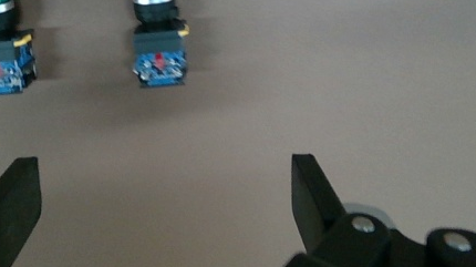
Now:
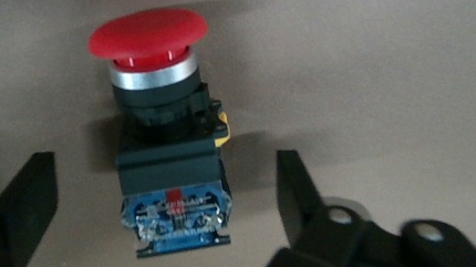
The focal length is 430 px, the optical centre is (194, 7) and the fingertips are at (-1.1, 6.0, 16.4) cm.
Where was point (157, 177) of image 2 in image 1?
[150, 46]
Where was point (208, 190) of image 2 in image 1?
[175, 56]
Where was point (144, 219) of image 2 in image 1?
[144, 68]
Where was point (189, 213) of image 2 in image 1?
[165, 66]
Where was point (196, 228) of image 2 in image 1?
[168, 75]
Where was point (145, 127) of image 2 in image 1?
[146, 23]
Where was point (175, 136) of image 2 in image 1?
[160, 28]
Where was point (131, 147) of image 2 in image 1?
[139, 31]
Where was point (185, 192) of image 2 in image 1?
[163, 55]
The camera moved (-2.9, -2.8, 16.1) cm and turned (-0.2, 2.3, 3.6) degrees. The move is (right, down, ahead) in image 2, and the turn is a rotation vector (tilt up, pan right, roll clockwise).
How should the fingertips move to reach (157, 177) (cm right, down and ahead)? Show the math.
Same point in image 1: (150, 46)
Lens distortion: small
Without the rotation = (150, 46) rotated by (0.2, -2.3, -3.6) degrees = (135, 48)
Shift in y = 48 - 177 = -129 px
Pixels from centre = 48 - 7 = 41 px
Depth = (focal length * move down - pixels from centre * move ahead) / shift = (430 * (-2.8) - 41 * 16.1) / (-129) = (-1204 - 660.1) / (-129) = -1864.1 / (-129) = 14.5 cm
Right of the camera = (x - centre x) * depth / focal length = (157 - 194) * 14.5 / 430 = -1.2 cm
Down from the camera = (y - centre y) * depth / focal length = (177 - 7) * 14.5 / 430 = 5.7 cm
Offset = (right, down, depth) - fingertips = (-1.2, 5.7, 14.5) - (-1.1, 6.0, 16.4) = (-0.1, -0.3, -1.9) cm
Between the fingers? yes
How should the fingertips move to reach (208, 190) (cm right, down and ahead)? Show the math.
Same point in image 1: (175, 56)
Lens distortion: small
Without the rotation = (175, 56) rotated by (0.2, -2.3, -3.6) degrees = (161, 56)
Shift in y = 56 - 190 = -134 px
Pixels from centre = 56 - 7 = 49 px
Depth = (focal length * move down - pixels from centre * move ahead) / shift = (430 * (-2.8) - 49 * 16.1) / (-134) = (-1204 - 788.9) / (-134) = -1992.9 / (-134) = 14.9 cm
Right of the camera = (x - centre x) * depth / focal length = (208 - 194) * 14.9 / 430 = 0.5 cm
Down from the camera = (y - centre y) * depth / focal length = (190 - 7) * 14.9 / 430 = 6.3 cm
Offset = (right, down, depth) - fingertips = (0.5, 6.3, 14.9) - (-1.1, 6.0, 16.4) = (1.6, 0.3, -1.5) cm
Between the fingers? yes
